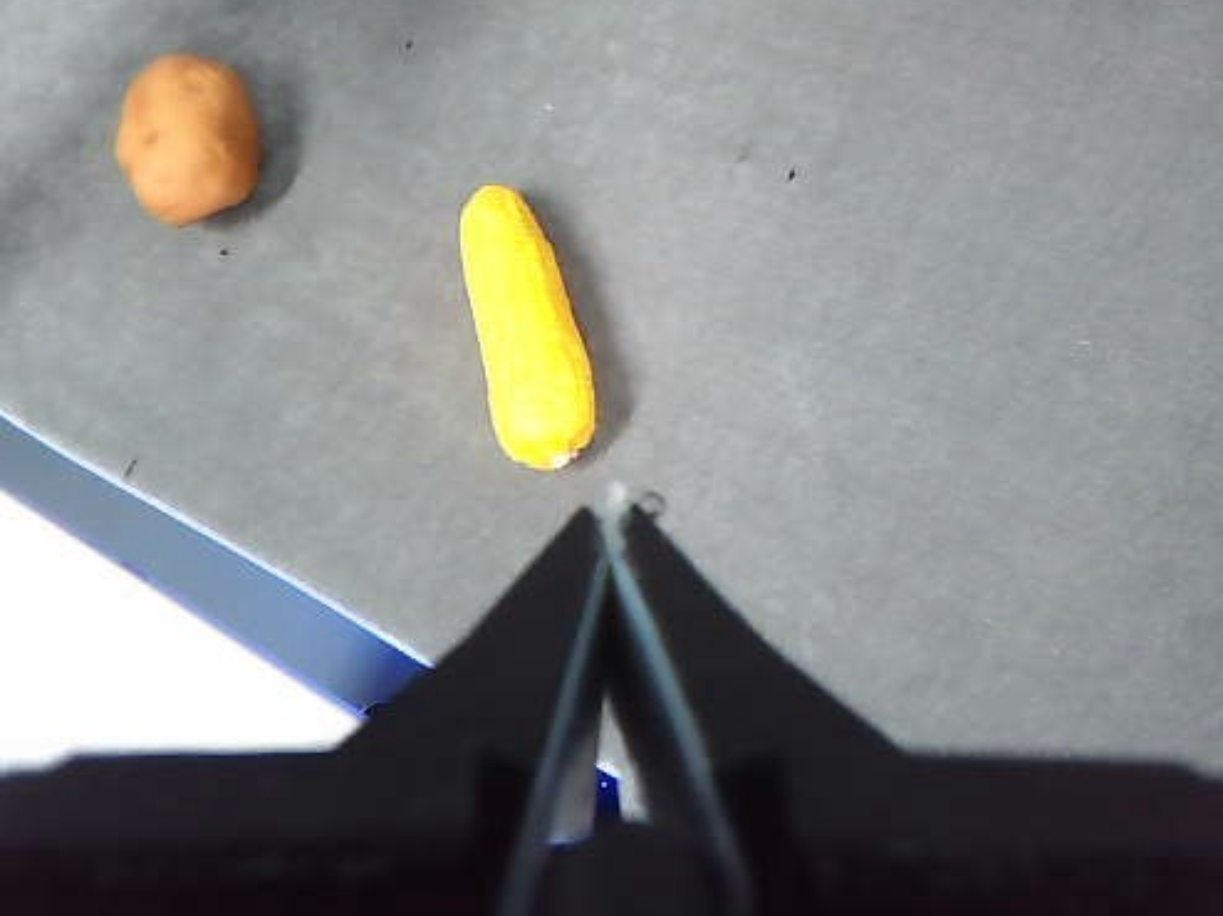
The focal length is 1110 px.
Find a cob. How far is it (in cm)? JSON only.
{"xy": [526, 323], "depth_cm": 45.9}
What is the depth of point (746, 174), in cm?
50.7
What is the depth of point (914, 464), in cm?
43.9
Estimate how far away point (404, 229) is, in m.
0.538
